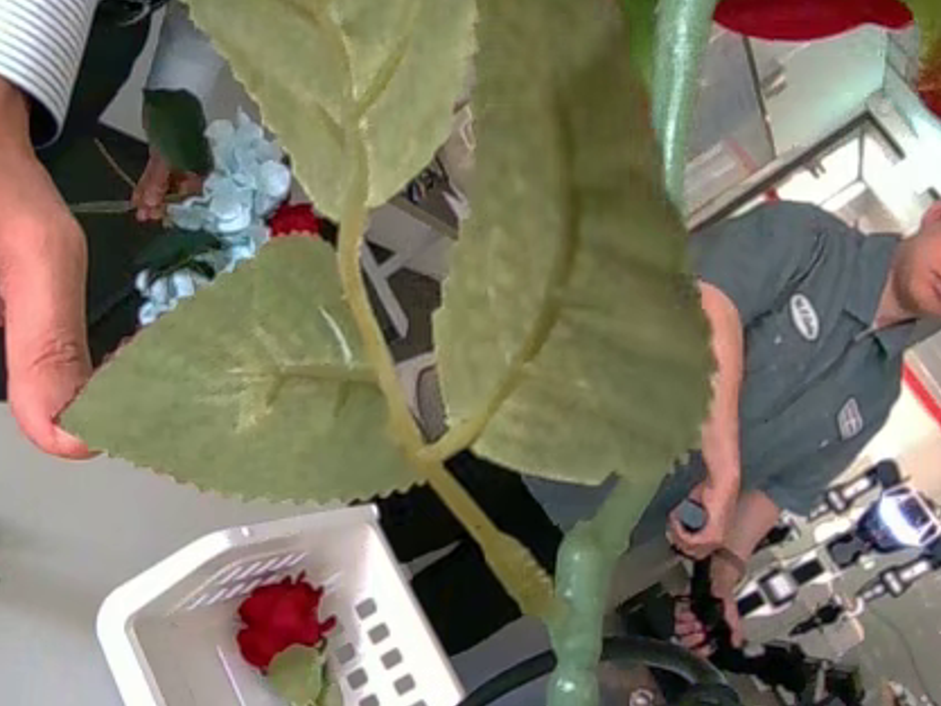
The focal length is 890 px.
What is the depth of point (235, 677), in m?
0.72
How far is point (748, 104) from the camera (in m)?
4.65
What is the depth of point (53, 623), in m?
0.61
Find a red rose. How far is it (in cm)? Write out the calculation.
Pixel: (289, 612)
Edge pixels: (237, 639), (319, 602)
Size in pixels = sqrt((319 - 237)^2 + (639 - 602)^2) = 90 px
Physical size: about 7.3 cm
Distance = focal length * physical size / size in pixels = 890 * 7.3 / 90 = 72.2 cm
